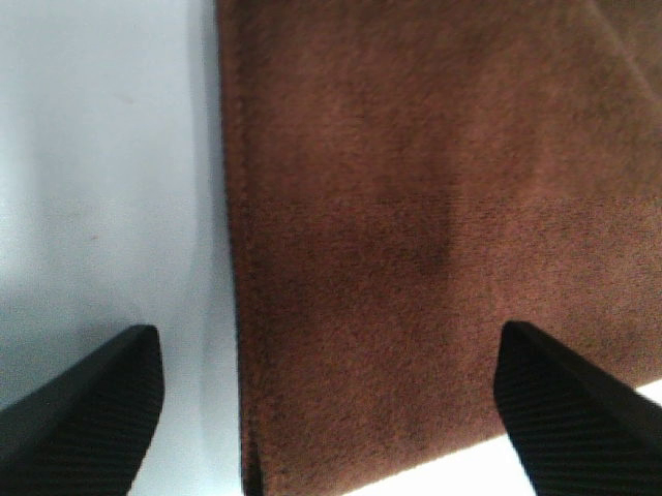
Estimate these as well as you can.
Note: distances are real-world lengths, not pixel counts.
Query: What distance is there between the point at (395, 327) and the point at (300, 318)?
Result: 1.2 in.
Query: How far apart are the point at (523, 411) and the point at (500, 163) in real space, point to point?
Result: 3.3 in.
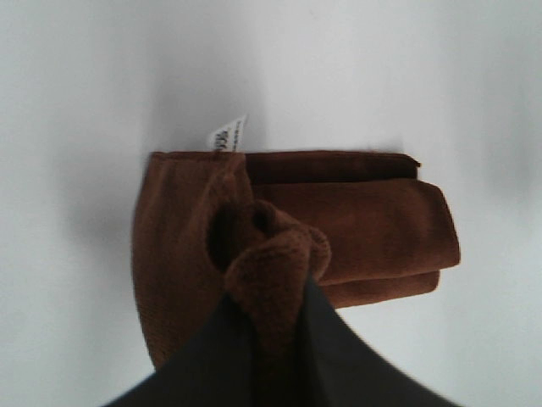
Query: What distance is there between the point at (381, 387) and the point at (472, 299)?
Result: 12.4 in.
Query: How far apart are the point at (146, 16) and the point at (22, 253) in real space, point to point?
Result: 6.0 in.
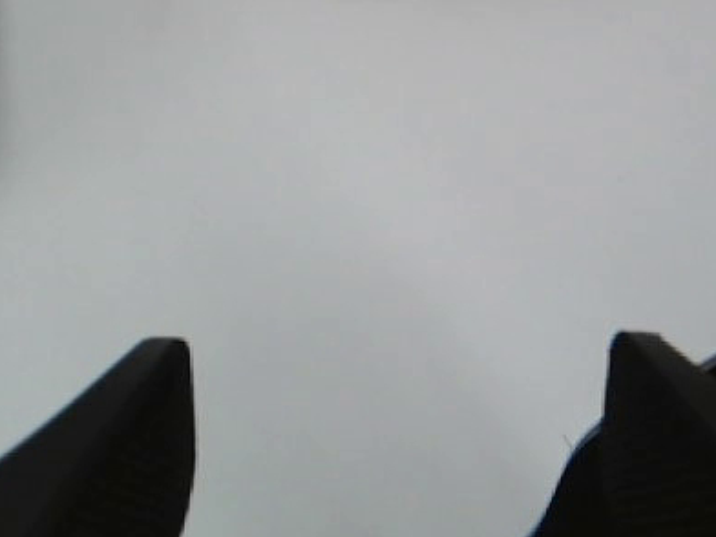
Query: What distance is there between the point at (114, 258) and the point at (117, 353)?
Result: 1.9 in.
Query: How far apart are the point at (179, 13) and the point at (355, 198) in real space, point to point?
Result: 6.4 in.
